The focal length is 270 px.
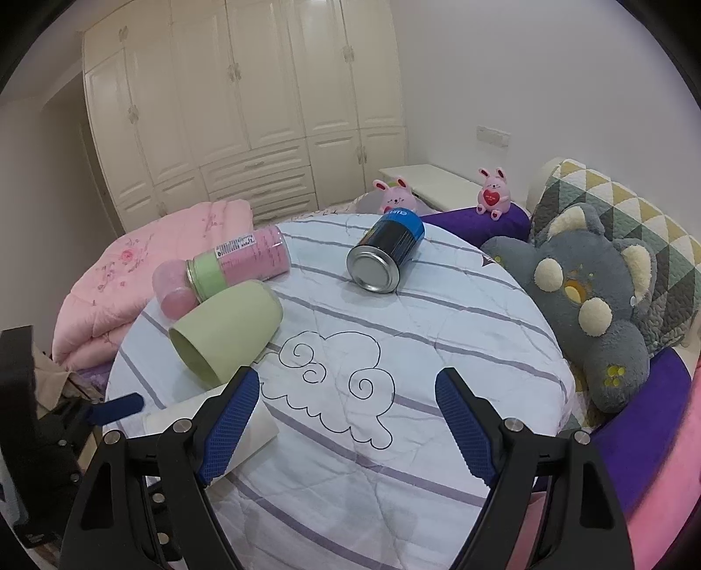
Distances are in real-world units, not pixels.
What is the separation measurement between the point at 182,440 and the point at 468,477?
17.9cm

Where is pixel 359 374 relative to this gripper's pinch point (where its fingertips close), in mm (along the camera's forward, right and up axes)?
(102, 11, -28)

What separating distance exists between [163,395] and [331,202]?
199.1cm

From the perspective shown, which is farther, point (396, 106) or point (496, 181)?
point (396, 106)

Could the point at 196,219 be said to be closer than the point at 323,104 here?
Yes

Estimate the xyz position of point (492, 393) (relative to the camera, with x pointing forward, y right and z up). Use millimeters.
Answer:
(193, 124, -77)

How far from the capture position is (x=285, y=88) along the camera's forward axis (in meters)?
1.39

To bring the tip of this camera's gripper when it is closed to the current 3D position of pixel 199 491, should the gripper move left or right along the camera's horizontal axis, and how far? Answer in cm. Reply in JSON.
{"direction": "left", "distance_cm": 3.7}

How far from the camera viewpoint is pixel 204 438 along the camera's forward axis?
6.6 cm

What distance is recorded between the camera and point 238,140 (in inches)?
60.26

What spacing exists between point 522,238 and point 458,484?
852 mm

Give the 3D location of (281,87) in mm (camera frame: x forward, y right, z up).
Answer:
(1379, -431, 1448)

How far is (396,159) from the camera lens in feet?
6.31

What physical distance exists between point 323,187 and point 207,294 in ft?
5.99

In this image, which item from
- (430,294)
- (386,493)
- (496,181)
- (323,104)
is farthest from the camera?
(323,104)

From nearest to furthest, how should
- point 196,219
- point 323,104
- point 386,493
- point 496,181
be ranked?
point 386,493 → point 496,181 → point 196,219 → point 323,104

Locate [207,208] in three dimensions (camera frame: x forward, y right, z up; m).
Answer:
(1.281, -0.757, 0.503)

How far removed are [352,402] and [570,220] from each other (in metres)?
0.77

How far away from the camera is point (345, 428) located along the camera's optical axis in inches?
7.60

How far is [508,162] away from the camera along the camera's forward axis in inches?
39.30

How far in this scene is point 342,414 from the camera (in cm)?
20.3

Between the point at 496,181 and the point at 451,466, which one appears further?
the point at 496,181

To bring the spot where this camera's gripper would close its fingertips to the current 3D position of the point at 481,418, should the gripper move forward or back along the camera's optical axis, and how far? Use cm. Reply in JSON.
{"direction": "back", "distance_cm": 5.5}

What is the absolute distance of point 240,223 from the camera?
118.2cm

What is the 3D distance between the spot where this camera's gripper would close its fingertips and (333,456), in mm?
91

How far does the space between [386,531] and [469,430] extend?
117 millimetres

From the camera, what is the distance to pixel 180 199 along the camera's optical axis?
1.64 meters
